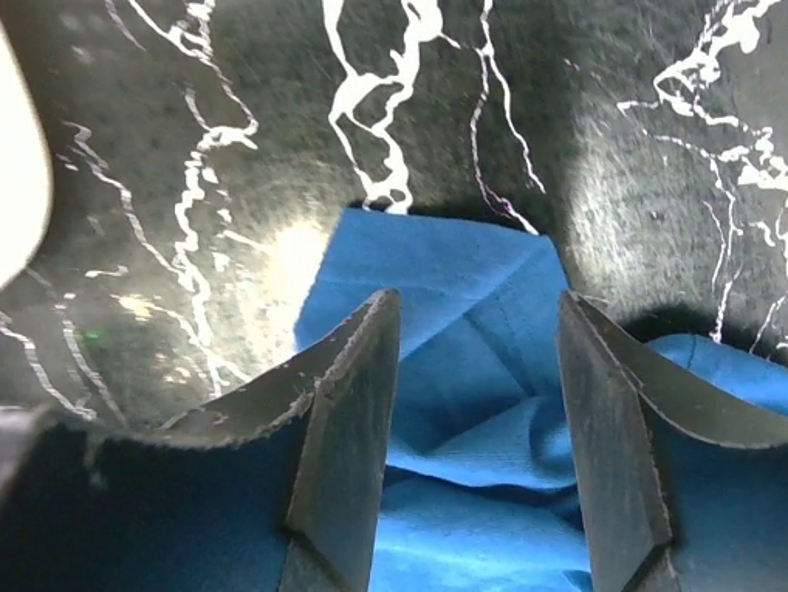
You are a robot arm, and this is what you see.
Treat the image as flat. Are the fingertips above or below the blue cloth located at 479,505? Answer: Above.
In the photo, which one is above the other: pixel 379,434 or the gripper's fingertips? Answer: The gripper's fingertips.
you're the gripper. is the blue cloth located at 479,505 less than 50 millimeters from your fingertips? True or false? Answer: False.
